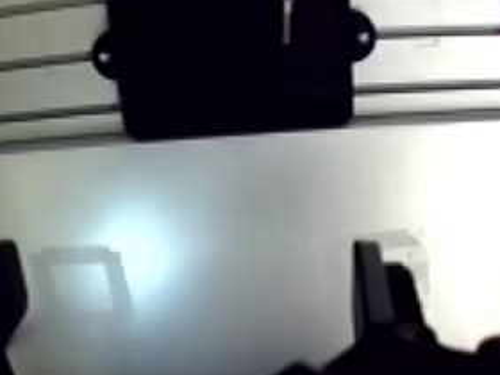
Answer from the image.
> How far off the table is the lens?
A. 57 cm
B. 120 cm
A
